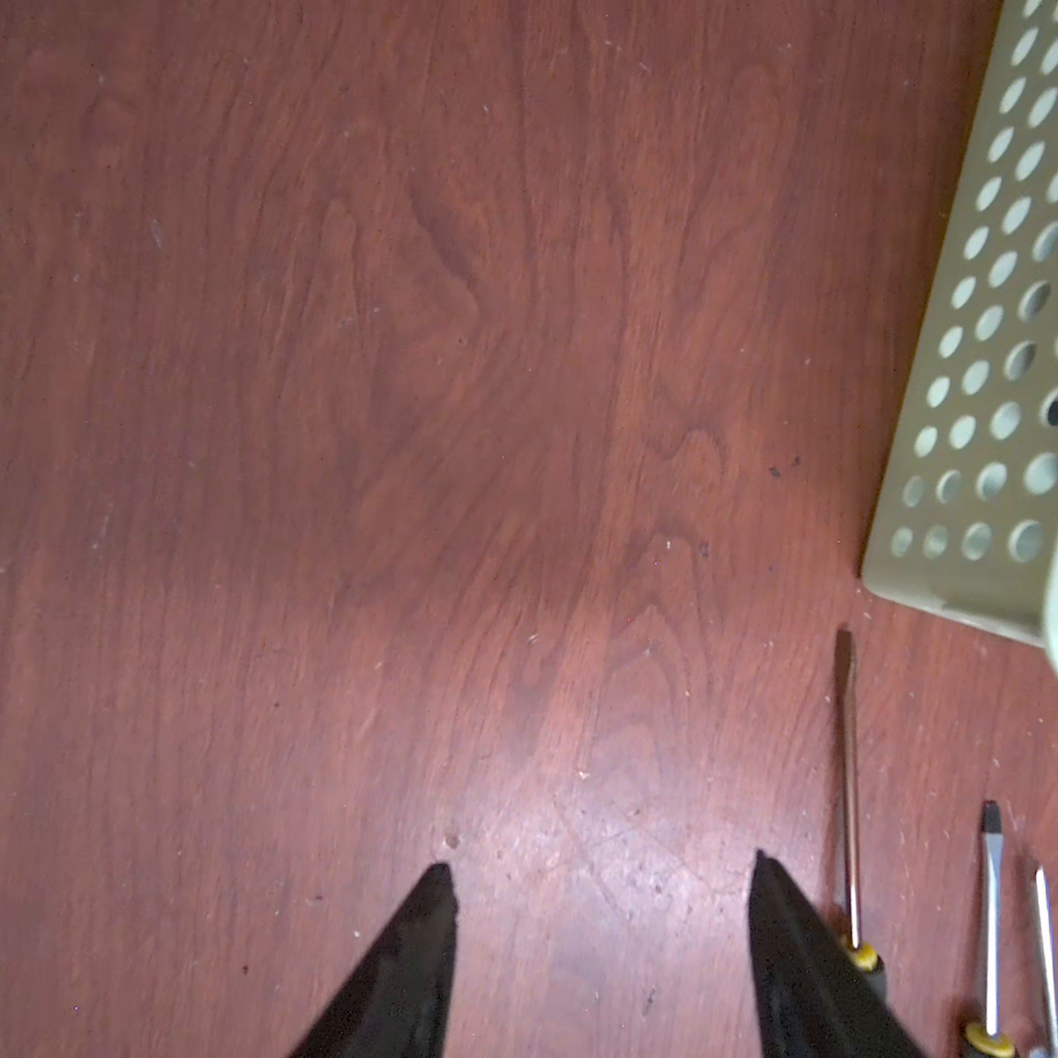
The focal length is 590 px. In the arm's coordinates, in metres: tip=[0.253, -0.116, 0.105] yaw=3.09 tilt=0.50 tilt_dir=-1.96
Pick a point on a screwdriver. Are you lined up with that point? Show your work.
Screwdriver: at (846, 711)
Where the gripper would land: (558, 708)
Offset right in the image ~ 0.096 m
Offset up in the image ~ -0.004 m
Image right, in the arm's axes = (cos(yaw), sin(yaw)) = (cos(3.09), sin(3.09)) = (-0.999, 0.052)
Image up, in the arm's axes = (-sin(yaw), cos(yaw)) = (-0.052, -0.999)
Move = offset right * image right + offset up * image up = 0.096 * (-0.999, 0.052) + (-0.004) * (-0.052, -0.999) = (-0.096, 0.009) m
Goal = tip + move = (0.253, -0.116) + (-0.096, 0.009) = (0.157, -0.107) m
Distance to move = sqrt((-0.096)**2 + 0.009**2) = 0.096 m
Lined up (within 0.02 m)? 0.096 >= 0.02, so no
